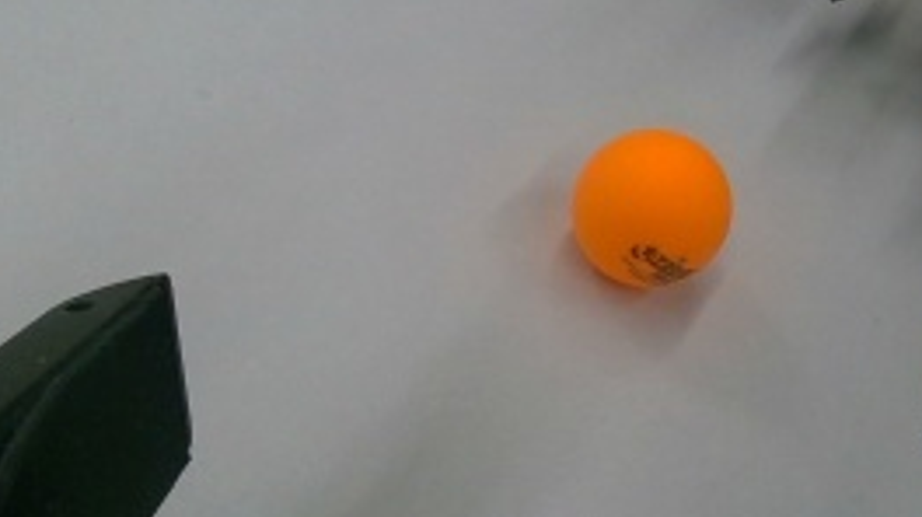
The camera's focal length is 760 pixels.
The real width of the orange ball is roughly 3.8 cm.
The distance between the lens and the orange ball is 17.9 cm.
